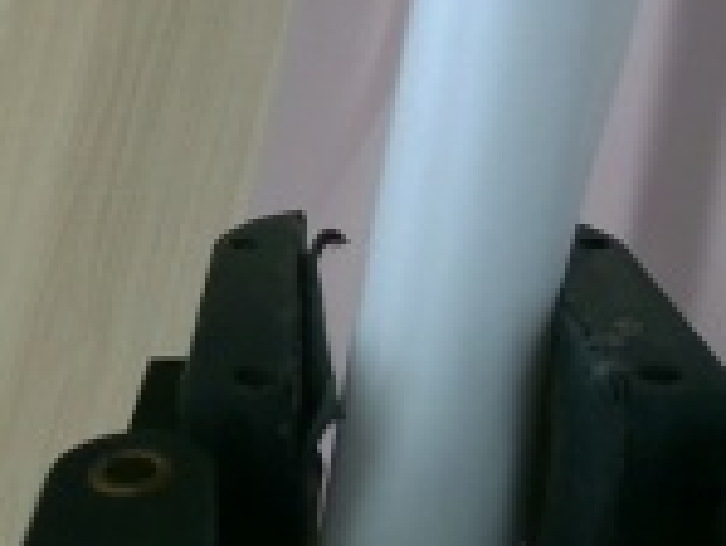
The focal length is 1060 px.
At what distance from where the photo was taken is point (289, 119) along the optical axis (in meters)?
0.332

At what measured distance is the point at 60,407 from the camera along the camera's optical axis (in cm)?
34.4

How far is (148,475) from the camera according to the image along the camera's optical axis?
7.5 cm

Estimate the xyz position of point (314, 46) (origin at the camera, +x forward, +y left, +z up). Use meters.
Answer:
(0.332, 0.016, 0.072)

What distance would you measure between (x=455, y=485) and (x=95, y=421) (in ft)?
0.884

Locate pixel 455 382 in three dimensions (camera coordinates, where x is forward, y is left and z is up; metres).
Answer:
(0.090, -0.008, -0.009)

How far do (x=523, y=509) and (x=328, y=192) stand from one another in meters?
0.236

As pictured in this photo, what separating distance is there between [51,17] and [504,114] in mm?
301

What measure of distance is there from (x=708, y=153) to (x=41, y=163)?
0.696ft

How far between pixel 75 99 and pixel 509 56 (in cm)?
28.7

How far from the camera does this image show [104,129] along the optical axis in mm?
347

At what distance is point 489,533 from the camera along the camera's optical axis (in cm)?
9.3

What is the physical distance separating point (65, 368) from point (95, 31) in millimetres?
113

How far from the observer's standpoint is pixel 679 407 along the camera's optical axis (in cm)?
7.9

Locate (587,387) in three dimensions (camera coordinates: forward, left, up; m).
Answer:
(0.086, -0.018, -0.009)

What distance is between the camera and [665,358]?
3.30 inches

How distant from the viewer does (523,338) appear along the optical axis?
9.1 cm

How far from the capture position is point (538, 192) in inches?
3.52
